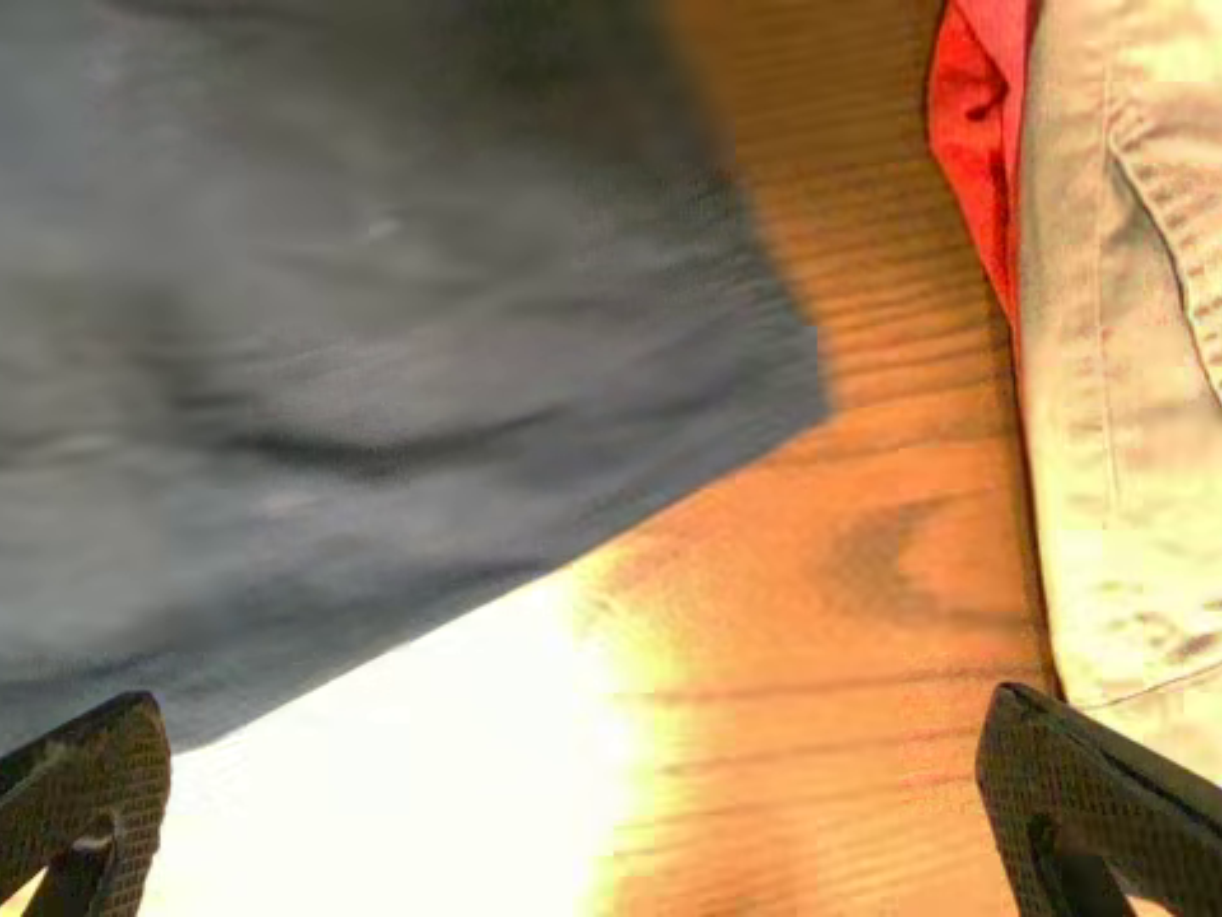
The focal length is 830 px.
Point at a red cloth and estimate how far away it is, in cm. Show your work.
Location: (983, 42)
Endpoints: (935, 157), (1016, 161)
Apparent size = √((1016 − 935)² + (161 − 157)²) = 81 px
True size ≈ 2.0 cm
Depth = focal length × true size / apparent size = 830 × 2.0 / 81 = 20.5 cm
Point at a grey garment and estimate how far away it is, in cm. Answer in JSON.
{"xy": [276, 309], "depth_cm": 21.3}
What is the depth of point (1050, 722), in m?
0.085
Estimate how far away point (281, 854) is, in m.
0.244
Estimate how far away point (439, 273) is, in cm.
21.5
